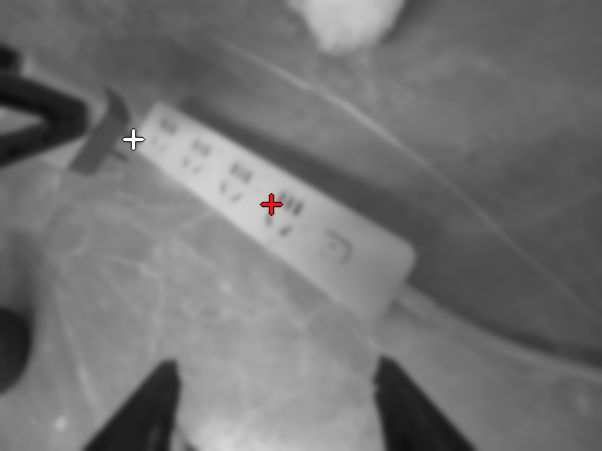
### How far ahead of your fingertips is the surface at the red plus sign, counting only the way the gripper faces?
Around 3.9 inches forward.

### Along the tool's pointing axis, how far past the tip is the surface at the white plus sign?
7.2 inches more.

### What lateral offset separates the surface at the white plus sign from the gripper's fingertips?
Best guess: 4.6 inches left.

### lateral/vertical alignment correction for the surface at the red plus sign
Jog 0.0 inches right and 0.4 inches up.

